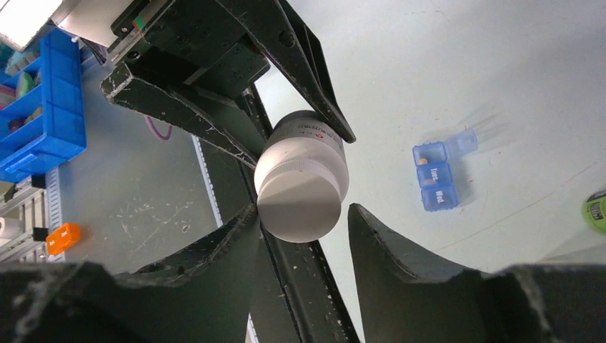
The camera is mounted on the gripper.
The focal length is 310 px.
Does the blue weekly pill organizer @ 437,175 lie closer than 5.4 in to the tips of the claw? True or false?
False.
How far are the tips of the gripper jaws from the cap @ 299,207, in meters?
0.011
